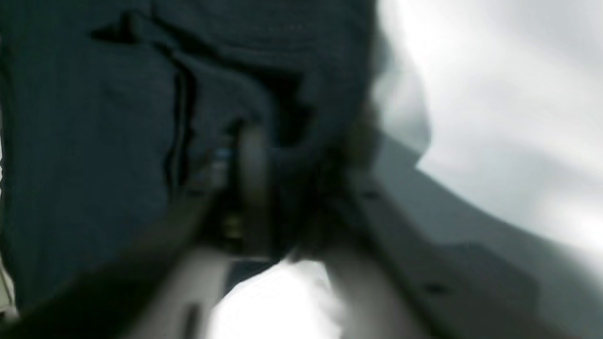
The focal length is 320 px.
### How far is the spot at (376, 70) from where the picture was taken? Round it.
9 cm

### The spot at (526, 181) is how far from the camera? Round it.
8 cm

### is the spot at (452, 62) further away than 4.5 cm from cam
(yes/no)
yes

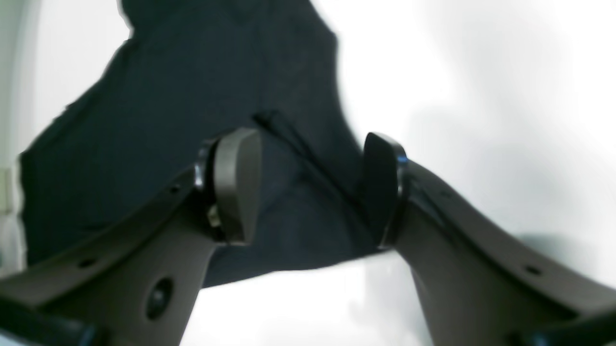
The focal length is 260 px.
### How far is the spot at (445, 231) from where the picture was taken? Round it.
7 cm

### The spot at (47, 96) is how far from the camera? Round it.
51 cm

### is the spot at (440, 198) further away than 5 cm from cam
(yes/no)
yes

